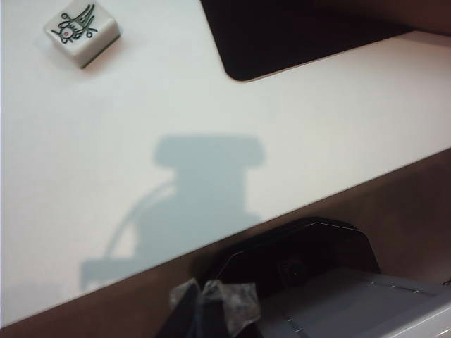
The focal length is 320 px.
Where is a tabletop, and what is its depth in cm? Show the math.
Pixel: (212, 105)
Edges: (5, 161), (416, 161)
Size in the image = 416 - 5 = 411 px
True size ~ 34.5 cm
Distance from the camera = focal length * true size / size in the image = 320 * 34.5 / 411 = 26.9 cm
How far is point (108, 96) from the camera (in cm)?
25.8
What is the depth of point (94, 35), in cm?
23.9
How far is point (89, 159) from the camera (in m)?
0.250
